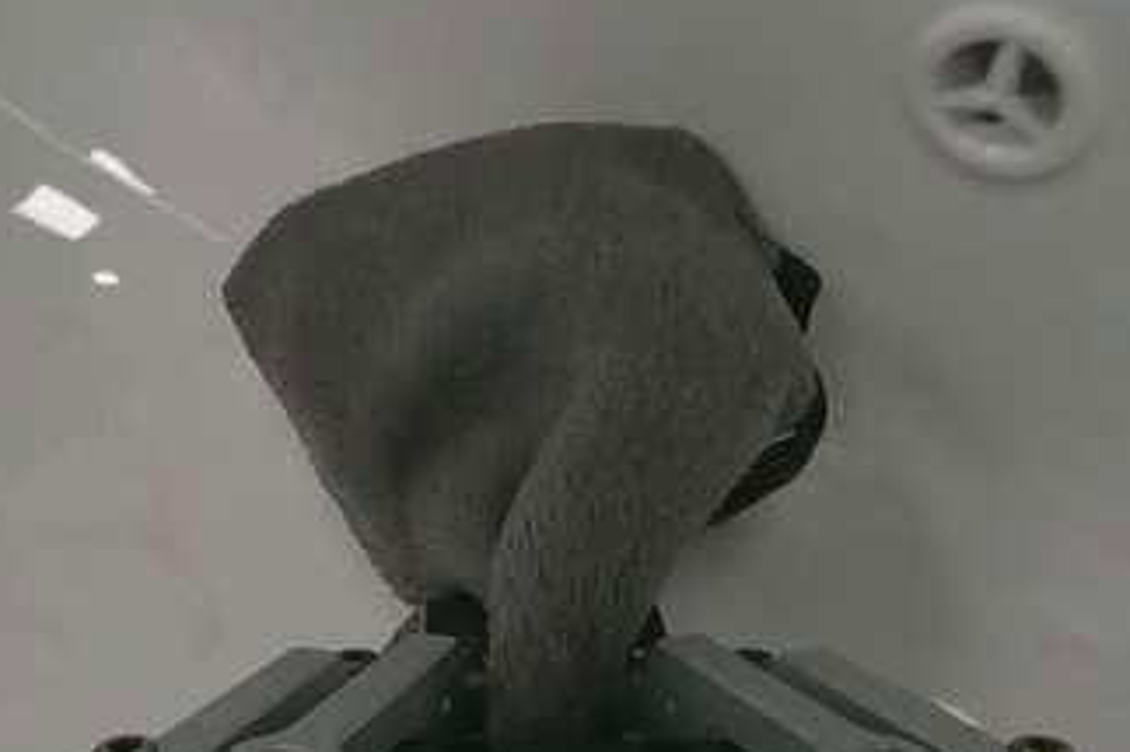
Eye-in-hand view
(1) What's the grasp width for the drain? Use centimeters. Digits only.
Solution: 2.6
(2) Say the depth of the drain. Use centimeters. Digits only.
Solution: 20.0
